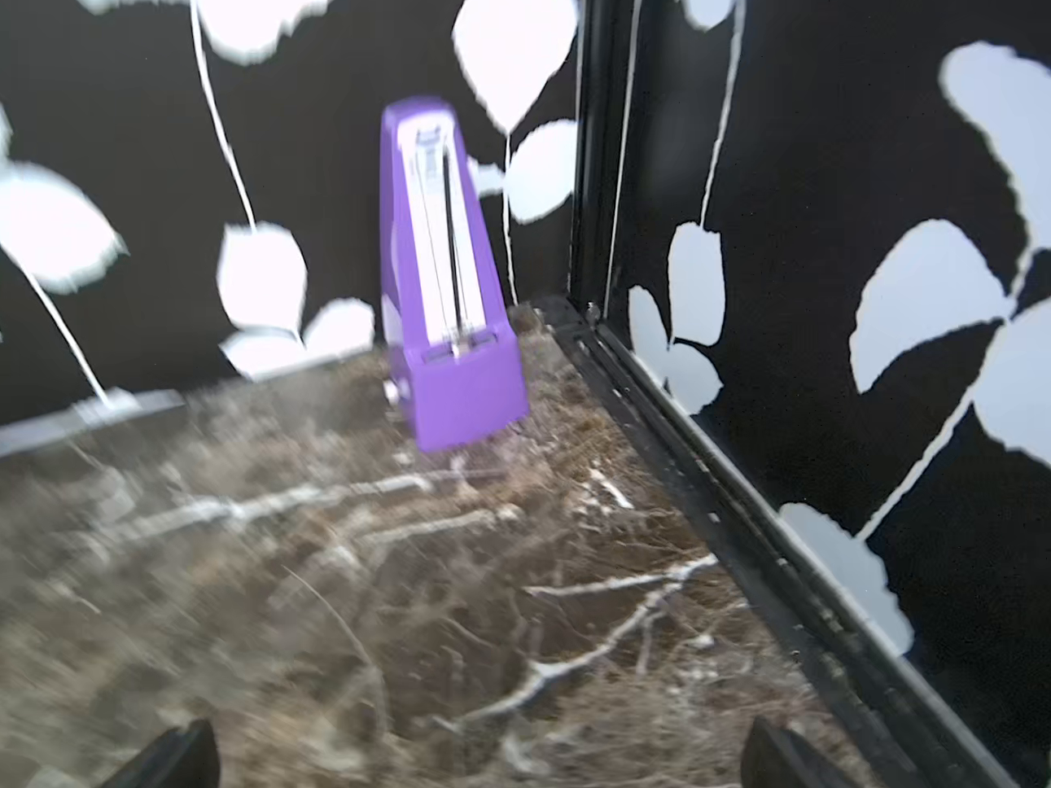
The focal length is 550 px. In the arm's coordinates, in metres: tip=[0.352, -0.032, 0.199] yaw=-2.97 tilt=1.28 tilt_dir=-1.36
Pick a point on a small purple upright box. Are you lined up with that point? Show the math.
Small purple upright box: at (451, 299)
Where the gripper would land if lowered straight down: below the picture
Error right in the picture ~ -0.026 m
Error up in the picture ~ 0.273 m
Picture right, in the arm's axes = (cos(yaw), sin(yaw)) = (cos(-2.97), sin(-2.97)) = (-0.985, -0.171)
Picture up, in the arm's axes = (-sin(yaw), cos(yaw)) = (0.171, -0.985)
Move = error right * picture right + error up * picture up = -0.026 * (-0.985, -0.171) + 0.273 * (0.171, -0.985) = (0.072, -0.264) m
New position = tip + move = (0.352, -0.032) + (0.072, -0.264) = (0.424, -0.296) m
Distance to move = sqrt(0.072**2 + (-0.264)**2) = 0.274 m
Lined up (within 0.02 m)? 0.274 >= 0.02, so no
